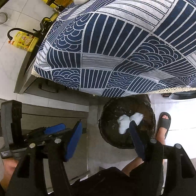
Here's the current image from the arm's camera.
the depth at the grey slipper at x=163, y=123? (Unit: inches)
Approximately 24.8 in.
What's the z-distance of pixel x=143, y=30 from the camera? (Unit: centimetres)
The depth is 7.5 cm.
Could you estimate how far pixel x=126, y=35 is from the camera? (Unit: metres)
It's about 0.090 m away.
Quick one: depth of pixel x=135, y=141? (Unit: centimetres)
Estimated at 8.2 cm.
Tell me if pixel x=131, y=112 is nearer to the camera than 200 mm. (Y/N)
N
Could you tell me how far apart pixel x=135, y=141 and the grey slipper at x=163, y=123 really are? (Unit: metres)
~0.780 m
